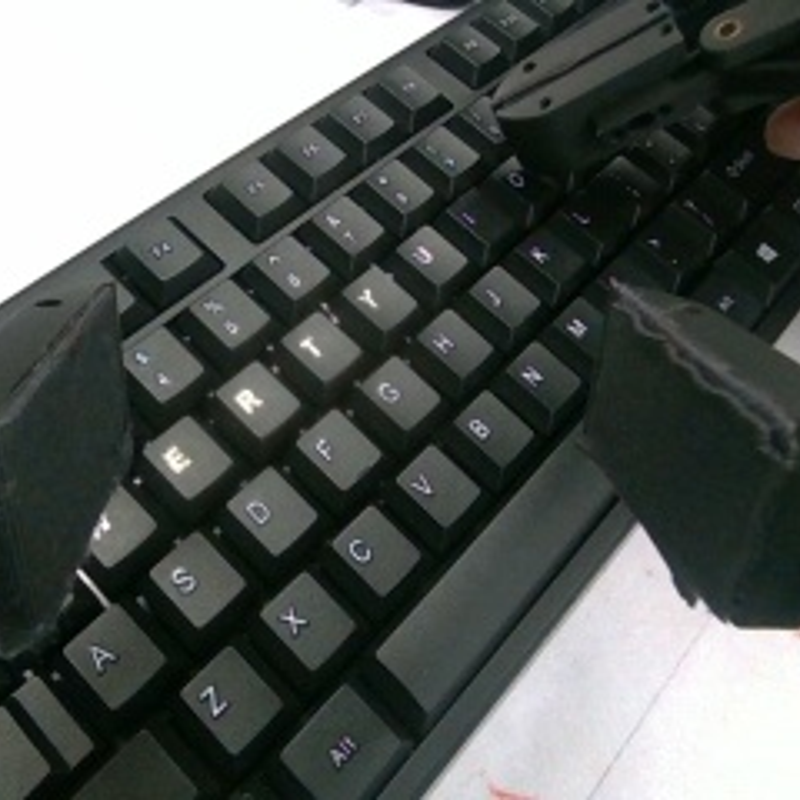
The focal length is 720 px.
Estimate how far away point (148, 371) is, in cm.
14.8
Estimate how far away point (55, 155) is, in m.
0.20
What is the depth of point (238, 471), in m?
0.14
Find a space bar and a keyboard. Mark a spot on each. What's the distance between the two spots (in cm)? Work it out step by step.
Space bar: pixel (435, 651), depth ≈ 13.3 cm
Keyboard: pixel (365, 521), depth ≈ 14.1 cm
Offset across the image ≈ 2.6 cm
Depth offset = 14.1 - 13.3 = 0.8 cm
Total distance = √(offset across the image² + depth offset²) = √(2.6² + 0.8²) = 2.7 cm
